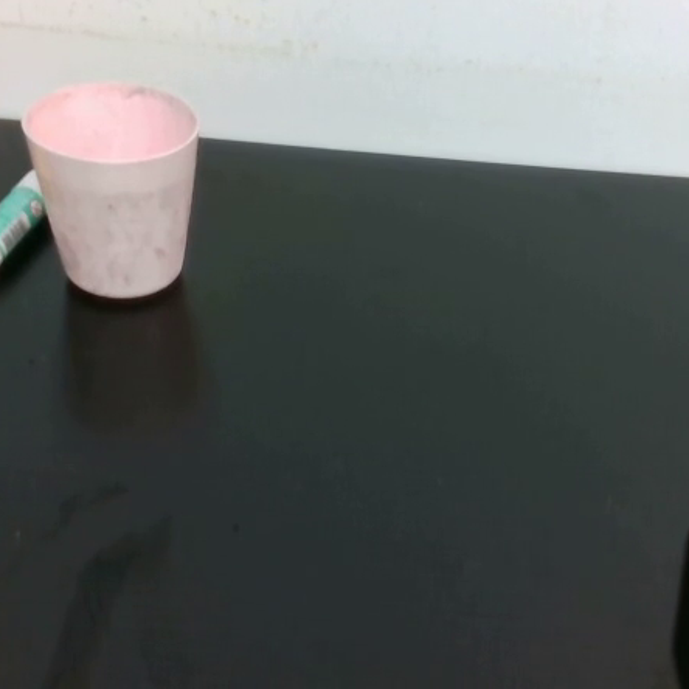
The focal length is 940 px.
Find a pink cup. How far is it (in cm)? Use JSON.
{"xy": [114, 186], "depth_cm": 43.2}
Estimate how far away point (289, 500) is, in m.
0.387
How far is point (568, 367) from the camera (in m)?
0.476
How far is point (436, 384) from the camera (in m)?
0.453
